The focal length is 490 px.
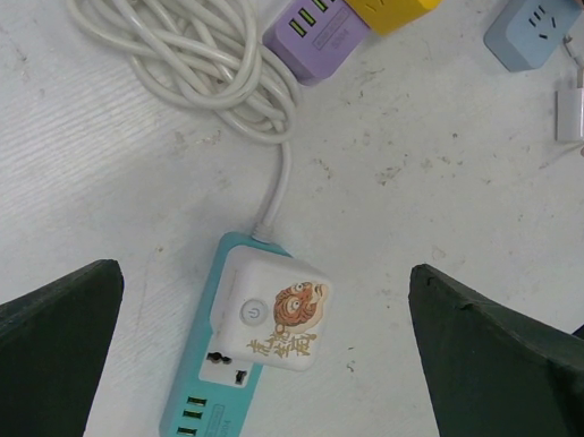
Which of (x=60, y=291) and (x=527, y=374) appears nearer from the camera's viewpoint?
(x=527, y=374)

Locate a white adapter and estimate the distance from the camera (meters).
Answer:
[272, 319], 0.266 meters

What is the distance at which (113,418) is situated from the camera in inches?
13.34

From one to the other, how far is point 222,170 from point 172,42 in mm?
90

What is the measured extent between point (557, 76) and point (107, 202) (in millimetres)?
370

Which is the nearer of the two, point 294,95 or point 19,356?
point 19,356

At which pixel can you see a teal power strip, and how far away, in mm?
[202, 416], 326 mm

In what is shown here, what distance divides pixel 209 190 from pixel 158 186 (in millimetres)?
34

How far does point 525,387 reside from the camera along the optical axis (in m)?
0.078

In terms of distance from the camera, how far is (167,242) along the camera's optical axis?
334mm

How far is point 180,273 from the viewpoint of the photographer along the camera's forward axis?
339 millimetres

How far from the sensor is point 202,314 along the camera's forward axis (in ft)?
1.080

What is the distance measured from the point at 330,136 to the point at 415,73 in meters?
0.083

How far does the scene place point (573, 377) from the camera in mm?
67

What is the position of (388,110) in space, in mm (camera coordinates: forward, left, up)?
(369, -72, 81)

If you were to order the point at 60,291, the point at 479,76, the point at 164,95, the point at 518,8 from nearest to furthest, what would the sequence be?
1. the point at 60,291
2. the point at 164,95
3. the point at 518,8
4. the point at 479,76

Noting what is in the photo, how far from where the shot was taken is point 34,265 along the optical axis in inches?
12.22

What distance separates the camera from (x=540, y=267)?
43.2 centimetres

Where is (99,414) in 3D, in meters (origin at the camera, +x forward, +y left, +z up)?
(0.336, 0.134, -0.137)
